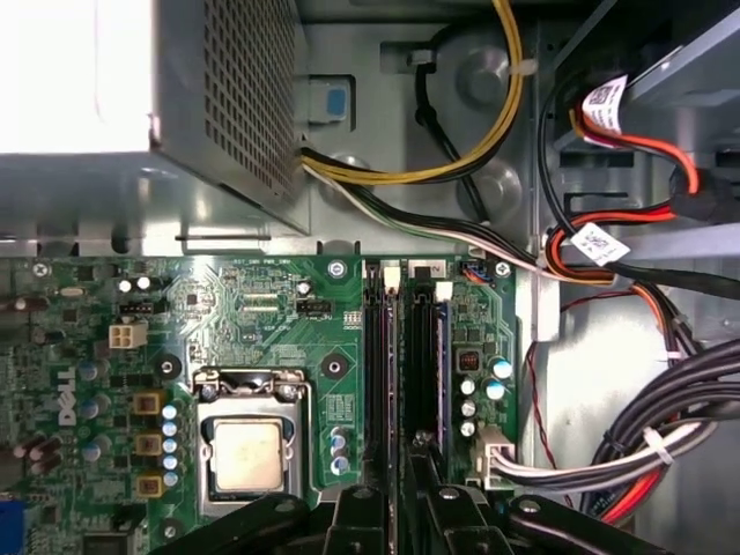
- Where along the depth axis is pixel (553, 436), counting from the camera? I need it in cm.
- ~21.6 cm
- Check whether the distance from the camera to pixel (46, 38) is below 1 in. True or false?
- False
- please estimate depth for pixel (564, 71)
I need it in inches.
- ~7.6 in
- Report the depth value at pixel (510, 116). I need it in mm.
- ~158 mm
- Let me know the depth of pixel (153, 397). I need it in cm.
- ~19.7 cm
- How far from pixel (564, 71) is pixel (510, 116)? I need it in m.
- ~0.058 m
